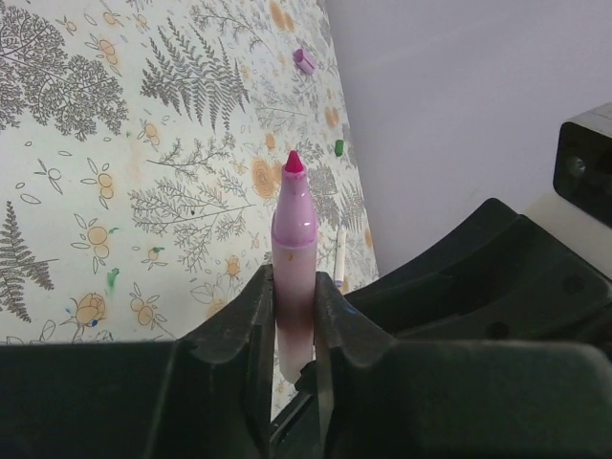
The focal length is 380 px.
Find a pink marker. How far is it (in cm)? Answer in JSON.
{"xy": [294, 219], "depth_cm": 10.8}
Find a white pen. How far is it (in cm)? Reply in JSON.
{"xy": [340, 239], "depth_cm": 59.0}
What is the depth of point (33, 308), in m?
0.188
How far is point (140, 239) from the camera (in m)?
0.253
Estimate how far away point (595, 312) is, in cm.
13.2
